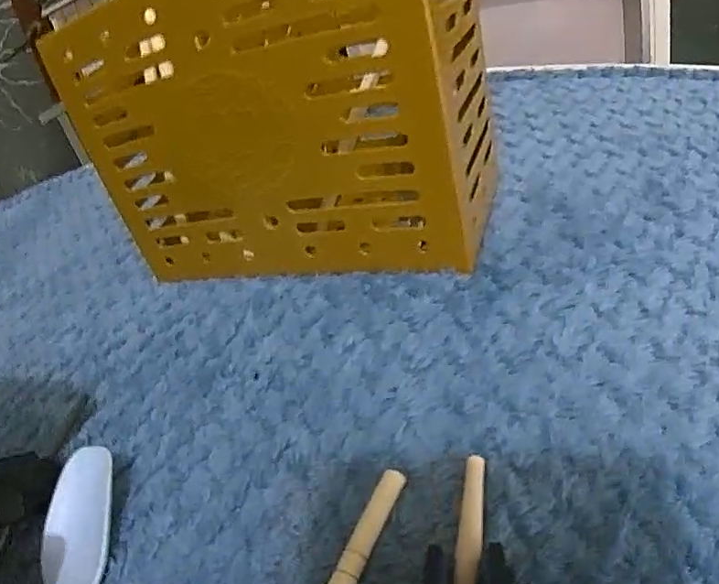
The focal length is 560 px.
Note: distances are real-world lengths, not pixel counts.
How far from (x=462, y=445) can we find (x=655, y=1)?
1.135 metres

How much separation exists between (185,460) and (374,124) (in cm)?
11.9

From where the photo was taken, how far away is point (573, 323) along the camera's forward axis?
0.165 m

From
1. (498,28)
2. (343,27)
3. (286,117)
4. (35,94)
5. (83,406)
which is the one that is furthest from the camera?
(35,94)

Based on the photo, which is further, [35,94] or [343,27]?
[35,94]

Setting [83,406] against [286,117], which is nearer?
[286,117]

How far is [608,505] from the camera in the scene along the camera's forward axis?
117mm

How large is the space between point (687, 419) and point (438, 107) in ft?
0.374

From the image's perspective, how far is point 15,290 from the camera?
1.054 ft

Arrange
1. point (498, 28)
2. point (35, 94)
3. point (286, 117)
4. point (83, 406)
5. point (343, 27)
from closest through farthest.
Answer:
point (343, 27) → point (286, 117) → point (83, 406) → point (498, 28) → point (35, 94)

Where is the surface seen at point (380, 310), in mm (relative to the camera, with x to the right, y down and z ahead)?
(7, 6, 193)

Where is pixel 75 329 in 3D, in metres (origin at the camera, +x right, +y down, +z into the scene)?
(-0.140, 0.012, 0.252)

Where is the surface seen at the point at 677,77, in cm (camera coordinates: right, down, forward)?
(19.2, -14.9, 30.3)

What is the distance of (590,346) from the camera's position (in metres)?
0.157

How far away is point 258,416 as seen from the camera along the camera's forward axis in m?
0.172

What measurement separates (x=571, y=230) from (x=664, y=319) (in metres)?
0.057

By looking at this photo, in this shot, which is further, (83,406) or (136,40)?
(83,406)

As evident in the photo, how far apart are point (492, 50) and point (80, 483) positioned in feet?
3.604

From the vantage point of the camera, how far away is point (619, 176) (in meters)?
0.224

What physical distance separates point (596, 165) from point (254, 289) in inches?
6.20

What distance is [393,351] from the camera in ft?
0.582

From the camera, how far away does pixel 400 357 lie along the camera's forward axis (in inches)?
6.86

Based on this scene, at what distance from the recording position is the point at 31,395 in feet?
0.739
